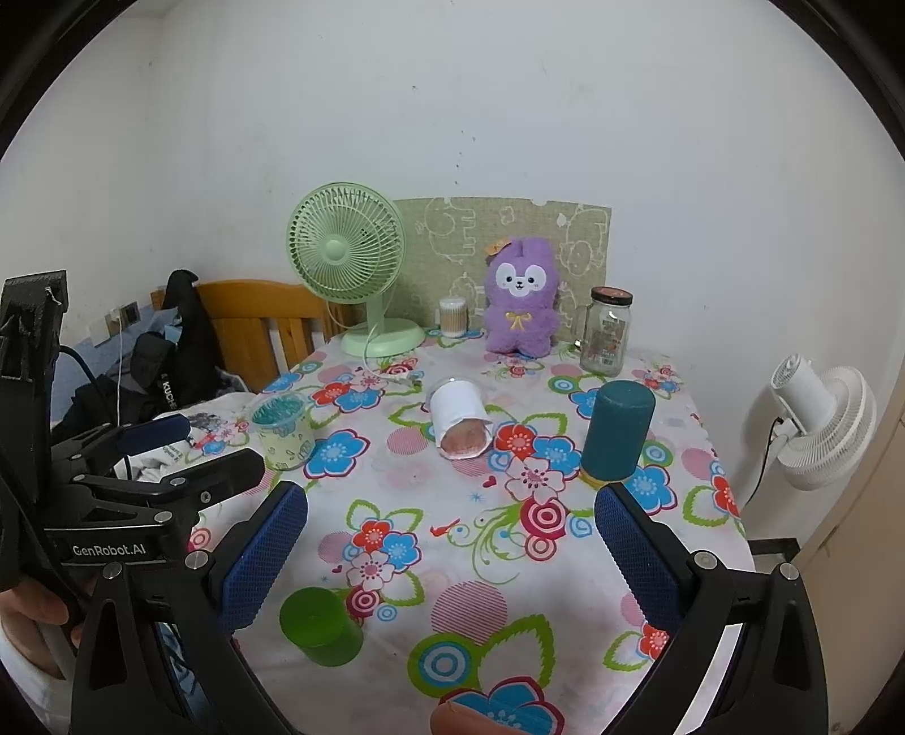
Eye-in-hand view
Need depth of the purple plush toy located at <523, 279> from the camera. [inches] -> Estimated at 23.1 in.
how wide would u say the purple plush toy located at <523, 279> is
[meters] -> Around 0.122 m across.
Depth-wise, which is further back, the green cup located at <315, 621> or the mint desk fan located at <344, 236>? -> I'd go with the mint desk fan.
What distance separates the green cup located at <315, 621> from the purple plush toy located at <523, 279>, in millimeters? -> I get 577 mm.
